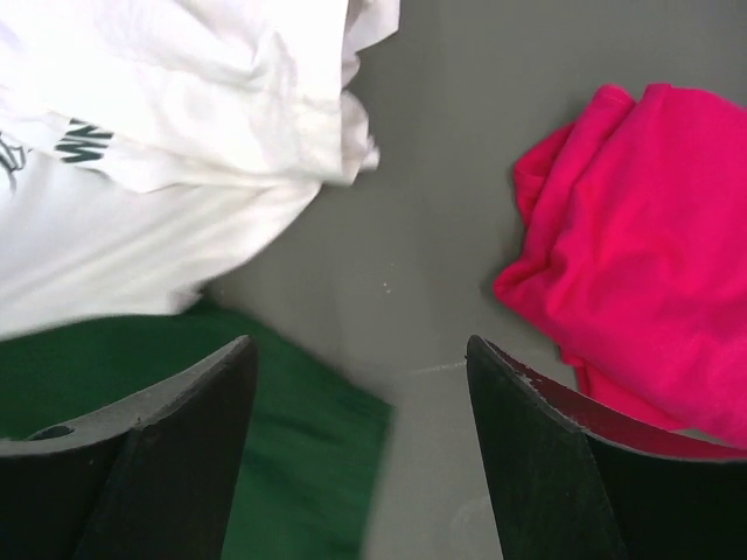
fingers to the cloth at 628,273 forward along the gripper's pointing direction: 97 millimetres
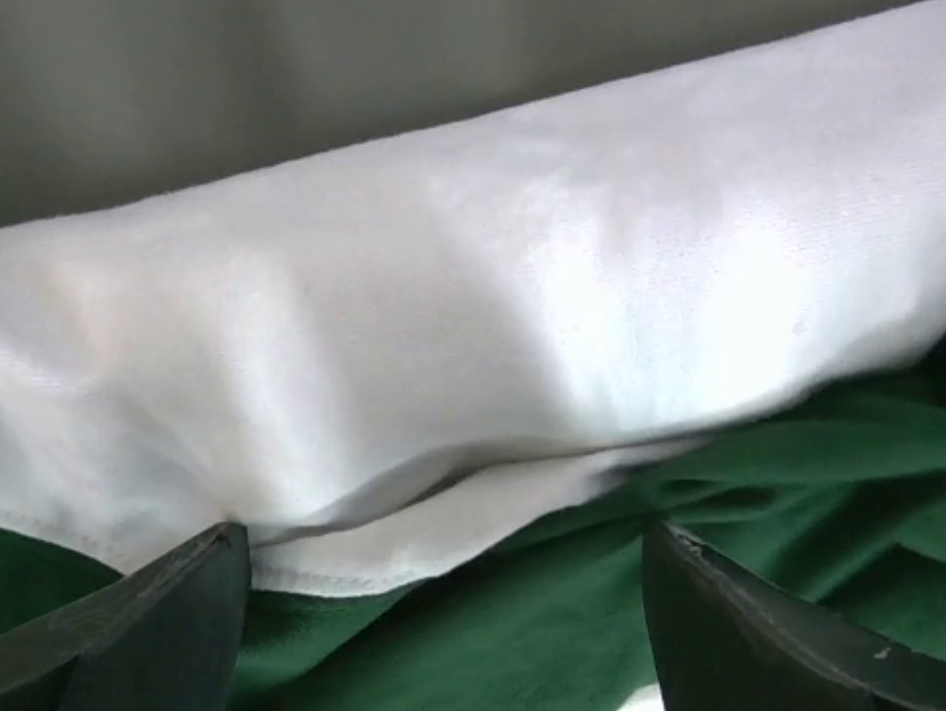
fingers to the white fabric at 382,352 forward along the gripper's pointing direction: 11 millimetres
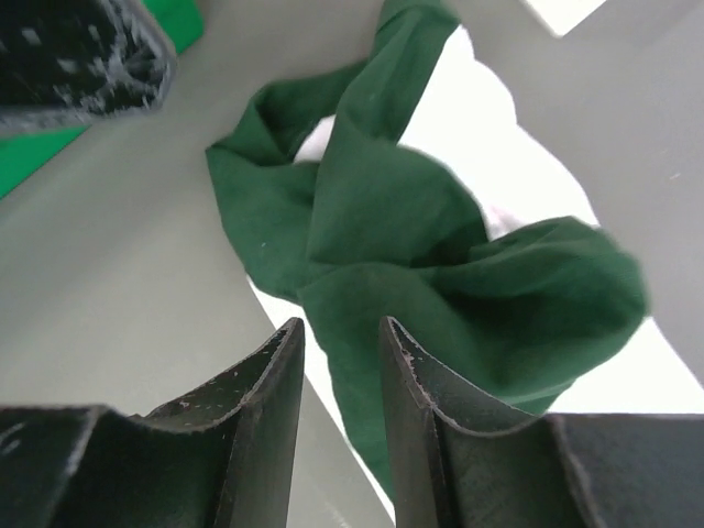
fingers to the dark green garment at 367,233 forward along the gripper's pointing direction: 52 millimetres
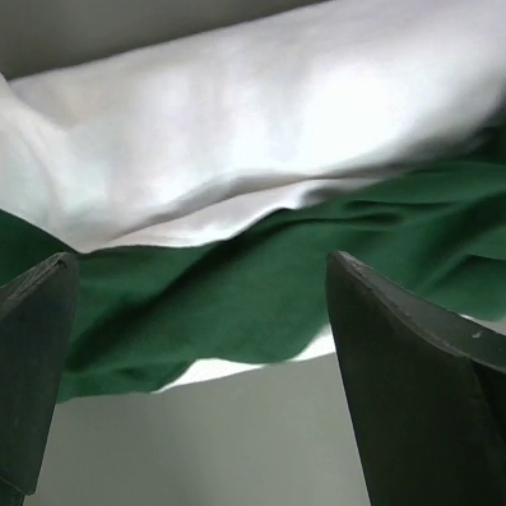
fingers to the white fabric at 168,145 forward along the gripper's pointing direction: 50 millimetres
